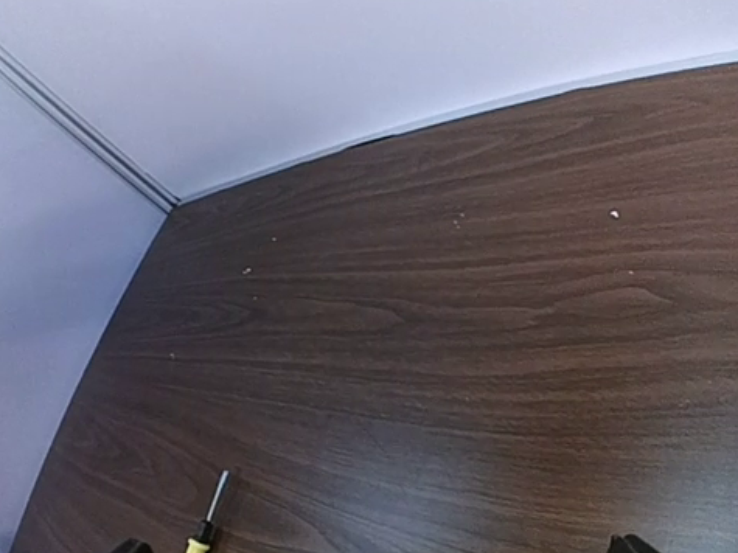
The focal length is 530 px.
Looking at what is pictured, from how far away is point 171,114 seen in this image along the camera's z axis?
740 mm

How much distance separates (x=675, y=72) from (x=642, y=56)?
0.04 m

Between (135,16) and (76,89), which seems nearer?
(135,16)

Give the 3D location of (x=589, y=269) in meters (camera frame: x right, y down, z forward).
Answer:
(0.150, -0.006, 0.339)

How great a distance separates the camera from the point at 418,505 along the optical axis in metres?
0.31

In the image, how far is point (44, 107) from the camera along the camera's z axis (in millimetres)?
777

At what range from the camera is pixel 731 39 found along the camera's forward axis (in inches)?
14.22

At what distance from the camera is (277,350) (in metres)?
0.49

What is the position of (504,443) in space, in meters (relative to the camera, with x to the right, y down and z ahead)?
(0.083, 0.102, 0.305)

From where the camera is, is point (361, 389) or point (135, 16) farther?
point (135, 16)

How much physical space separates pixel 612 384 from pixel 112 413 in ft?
1.98

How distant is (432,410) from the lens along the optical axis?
35.1cm

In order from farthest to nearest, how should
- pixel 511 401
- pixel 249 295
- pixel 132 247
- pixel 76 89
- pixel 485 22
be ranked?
pixel 132 247, pixel 76 89, pixel 249 295, pixel 485 22, pixel 511 401

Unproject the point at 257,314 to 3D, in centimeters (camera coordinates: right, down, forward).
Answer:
(-11.8, 4.0, 54.6)

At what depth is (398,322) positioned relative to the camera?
0.42m

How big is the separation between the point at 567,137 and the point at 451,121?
5.98 inches

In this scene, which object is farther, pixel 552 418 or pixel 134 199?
pixel 134 199

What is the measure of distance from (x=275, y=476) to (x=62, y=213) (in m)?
0.68

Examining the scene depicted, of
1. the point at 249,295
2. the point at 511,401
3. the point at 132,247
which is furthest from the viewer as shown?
the point at 132,247

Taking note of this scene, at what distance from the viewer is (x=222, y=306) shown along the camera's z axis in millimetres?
600

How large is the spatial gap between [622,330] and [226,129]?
0.62 m

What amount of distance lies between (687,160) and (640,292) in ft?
0.39

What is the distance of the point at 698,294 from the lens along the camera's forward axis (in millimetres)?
280
